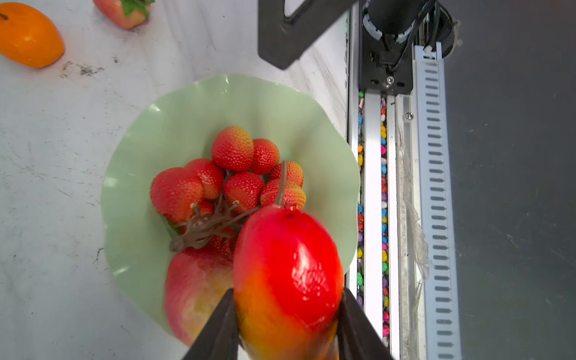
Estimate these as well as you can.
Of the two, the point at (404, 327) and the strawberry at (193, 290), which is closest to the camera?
The closer one is the strawberry at (193, 290).
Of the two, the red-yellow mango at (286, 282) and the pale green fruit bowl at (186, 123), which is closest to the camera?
The closer one is the red-yellow mango.
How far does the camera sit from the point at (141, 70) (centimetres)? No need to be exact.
Roughly 27 centimetres from the viewpoint.
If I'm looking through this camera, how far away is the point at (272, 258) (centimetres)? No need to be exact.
Depth: 8 centimetres.
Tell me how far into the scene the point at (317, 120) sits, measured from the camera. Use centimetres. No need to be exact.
Somewhere near 22 centimetres.
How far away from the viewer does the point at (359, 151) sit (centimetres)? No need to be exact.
About 28 centimetres from the camera.
